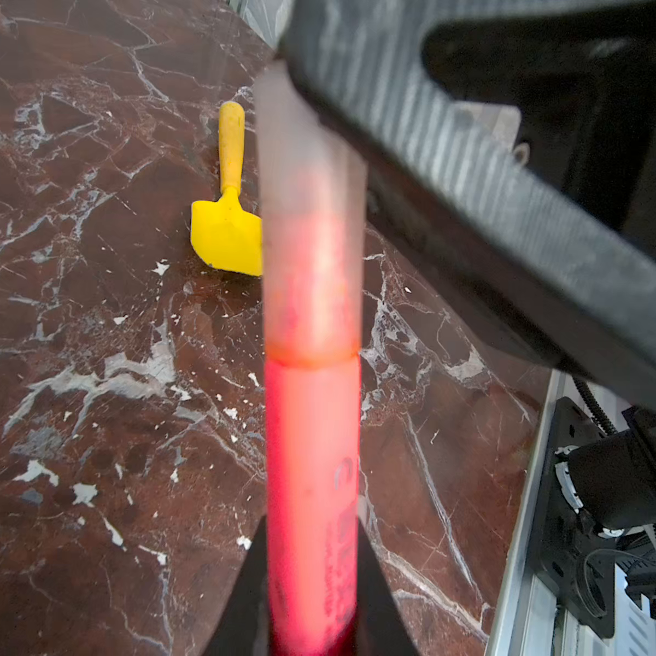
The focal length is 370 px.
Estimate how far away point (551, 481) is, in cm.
30.8
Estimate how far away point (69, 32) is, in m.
0.359
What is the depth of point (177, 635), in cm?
16.2
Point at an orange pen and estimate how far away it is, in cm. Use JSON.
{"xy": [313, 171], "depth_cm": 4.5}
